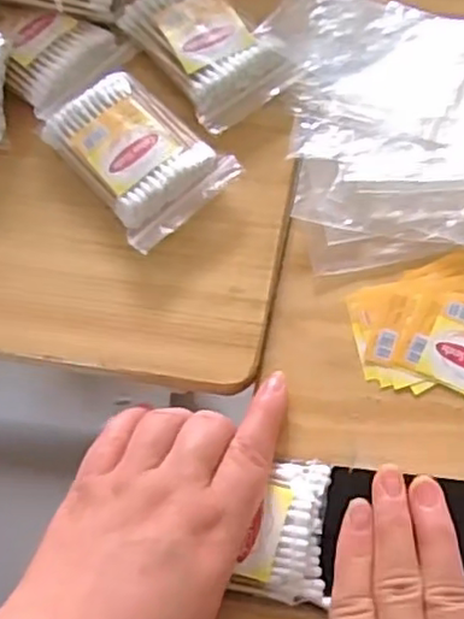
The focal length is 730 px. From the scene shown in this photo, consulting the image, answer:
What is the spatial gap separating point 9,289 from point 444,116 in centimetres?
23.1

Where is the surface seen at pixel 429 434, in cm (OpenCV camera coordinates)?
(8.9, 5.6, 32.1)

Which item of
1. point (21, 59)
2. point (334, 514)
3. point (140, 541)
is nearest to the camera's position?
point (140, 541)

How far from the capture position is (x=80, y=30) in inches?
15.73

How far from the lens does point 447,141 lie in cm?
36.0

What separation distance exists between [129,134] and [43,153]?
0.050 metres

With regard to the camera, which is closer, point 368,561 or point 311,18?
point 368,561

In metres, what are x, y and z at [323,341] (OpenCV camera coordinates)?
(0.044, 0.015, 0.343)

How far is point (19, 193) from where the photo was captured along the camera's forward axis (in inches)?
15.11

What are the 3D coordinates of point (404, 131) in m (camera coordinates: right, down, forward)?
(0.087, -0.089, 0.365)

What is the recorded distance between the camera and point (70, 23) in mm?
400

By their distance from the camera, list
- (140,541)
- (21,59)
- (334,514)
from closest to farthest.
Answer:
(140,541) < (334,514) < (21,59)

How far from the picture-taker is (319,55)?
1.257 ft

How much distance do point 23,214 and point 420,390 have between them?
0.216 metres

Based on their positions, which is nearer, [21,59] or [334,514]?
[334,514]

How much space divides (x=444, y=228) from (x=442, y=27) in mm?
117

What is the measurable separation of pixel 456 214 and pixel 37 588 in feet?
0.807

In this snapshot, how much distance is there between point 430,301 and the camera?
0.340 m

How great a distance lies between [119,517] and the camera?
27.9 centimetres

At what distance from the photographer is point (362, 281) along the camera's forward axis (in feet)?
1.158

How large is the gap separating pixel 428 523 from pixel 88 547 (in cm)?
13.7

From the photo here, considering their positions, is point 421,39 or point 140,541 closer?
point 140,541

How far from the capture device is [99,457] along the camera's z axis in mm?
311
